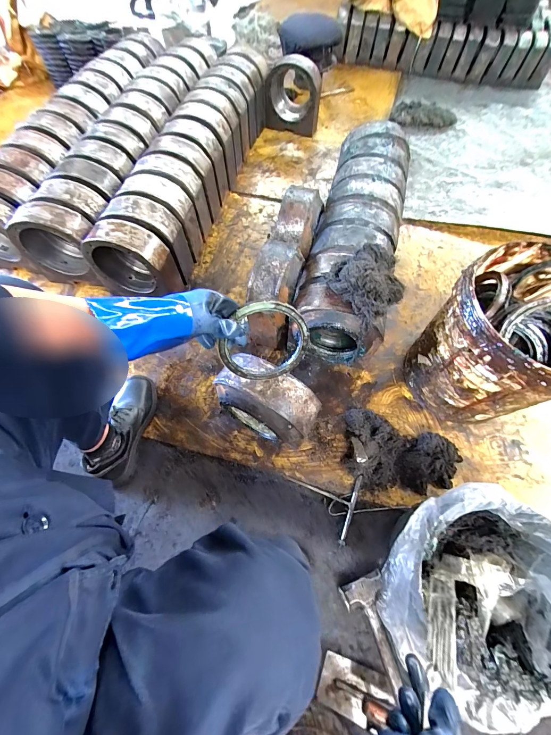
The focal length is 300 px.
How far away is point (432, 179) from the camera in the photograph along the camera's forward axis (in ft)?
3.955

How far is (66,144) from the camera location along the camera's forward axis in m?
0.963

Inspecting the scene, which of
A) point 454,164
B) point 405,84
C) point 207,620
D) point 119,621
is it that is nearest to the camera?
point 207,620

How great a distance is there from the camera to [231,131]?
1.063 metres

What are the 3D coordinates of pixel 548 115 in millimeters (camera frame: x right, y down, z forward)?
(1283, -1183, 1392)

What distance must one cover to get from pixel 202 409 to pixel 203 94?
1.181 m

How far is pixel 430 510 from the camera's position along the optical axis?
0.578m

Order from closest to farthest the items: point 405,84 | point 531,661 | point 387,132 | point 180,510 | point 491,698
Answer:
point 491,698
point 531,661
point 180,510
point 387,132
point 405,84

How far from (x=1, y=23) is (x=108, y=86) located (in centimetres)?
90.6

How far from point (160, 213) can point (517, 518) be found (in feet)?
3.598

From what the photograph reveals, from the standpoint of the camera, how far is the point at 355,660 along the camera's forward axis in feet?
1.958

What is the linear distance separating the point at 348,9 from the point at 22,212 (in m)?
1.880

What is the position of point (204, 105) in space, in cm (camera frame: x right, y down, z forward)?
(-24.2, -89.4, 101.0)

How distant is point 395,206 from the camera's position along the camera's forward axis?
834mm

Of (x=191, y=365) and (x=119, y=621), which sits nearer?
(x=119, y=621)

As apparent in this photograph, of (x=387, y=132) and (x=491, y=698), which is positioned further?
(x=387, y=132)

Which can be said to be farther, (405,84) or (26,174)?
(405,84)

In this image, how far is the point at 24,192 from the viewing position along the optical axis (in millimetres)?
885

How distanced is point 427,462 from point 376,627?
0.350m

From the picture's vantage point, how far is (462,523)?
61.2cm

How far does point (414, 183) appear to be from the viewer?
120.4 centimetres

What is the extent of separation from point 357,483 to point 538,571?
13.65 inches

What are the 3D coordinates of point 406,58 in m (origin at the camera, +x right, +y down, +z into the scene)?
(0.697, -1.650, 1.580)
